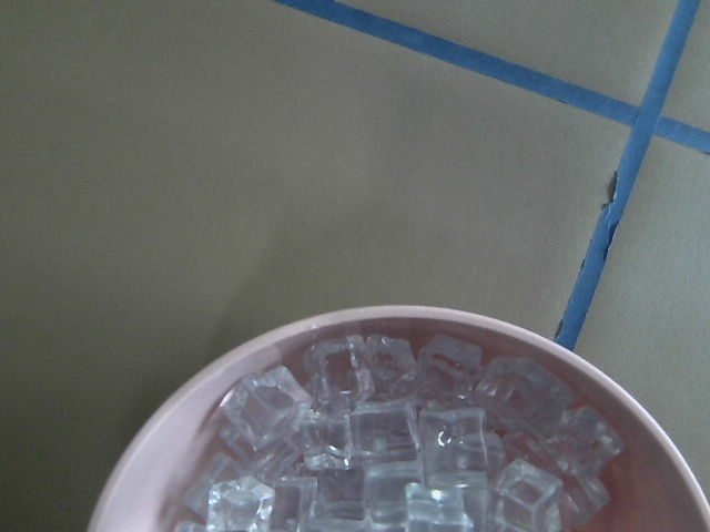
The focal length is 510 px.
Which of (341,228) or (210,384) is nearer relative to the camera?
(210,384)

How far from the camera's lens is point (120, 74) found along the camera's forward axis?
25.8 cm

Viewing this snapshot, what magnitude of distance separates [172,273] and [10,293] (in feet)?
0.28

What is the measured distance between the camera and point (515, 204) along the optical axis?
252 millimetres

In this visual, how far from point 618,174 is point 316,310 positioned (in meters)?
0.16

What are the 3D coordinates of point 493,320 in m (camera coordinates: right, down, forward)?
(0.041, 0.017, 0.154)

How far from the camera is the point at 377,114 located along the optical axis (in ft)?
0.83

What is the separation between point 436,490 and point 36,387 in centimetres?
20.5

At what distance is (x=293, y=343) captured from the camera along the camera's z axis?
0.18m

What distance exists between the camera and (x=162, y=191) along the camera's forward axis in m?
0.26

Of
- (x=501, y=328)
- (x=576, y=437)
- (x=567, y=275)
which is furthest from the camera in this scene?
(x=567, y=275)

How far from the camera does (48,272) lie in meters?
0.26

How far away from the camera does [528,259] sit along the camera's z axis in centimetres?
25.2

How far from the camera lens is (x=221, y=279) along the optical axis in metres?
0.26

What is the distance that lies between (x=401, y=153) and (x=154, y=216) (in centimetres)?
12.7

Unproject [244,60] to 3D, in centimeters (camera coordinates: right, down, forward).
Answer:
(-5.6, -10.2, 25.6)

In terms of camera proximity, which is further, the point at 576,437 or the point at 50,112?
the point at 50,112

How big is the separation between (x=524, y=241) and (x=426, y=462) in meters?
0.12

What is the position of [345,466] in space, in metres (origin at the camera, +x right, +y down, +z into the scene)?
(-0.004, 0.077, 0.196)

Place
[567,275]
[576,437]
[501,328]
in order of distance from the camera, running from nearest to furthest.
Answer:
[501,328] → [576,437] → [567,275]

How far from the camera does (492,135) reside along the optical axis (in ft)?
0.83

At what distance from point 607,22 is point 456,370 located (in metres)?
0.19
